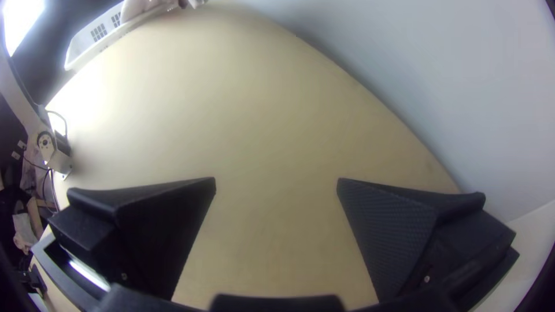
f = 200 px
(1) Tell me the distance from the viewpoint to the spot at pixel [441, 89]. Answer in m.
Solution: 0.39 meters
(2) How far away does the spot at pixel [320, 207] sit from the point where this was shot? Answer in m.
Solution: 0.32 meters
(3) Give the depth of the spot at pixel [265, 49] relative to the camera. Answer in m.
Solution: 0.46 meters
(4) Please compute the straight-line distance between the spot at pixel [320, 207] and the spot at pixel [353, 105]. Answer in m.
Solution: 0.24 meters
(5) Estimate depth: the spot at pixel [173, 139]. Answer in m.
Solution: 0.33 meters
(6) Range to the spot at pixel [419, 80]? Answer in m.
Solution: 0.43 meters
(7) Where along the depth axis is the spot at pixel [225, 230], counting from the camera? Answer in m.
Solution: 0.28 meters
(8) Say the depth of the spot at pixel [353, 105]. Answer in m.
Solution: 0.43 meters
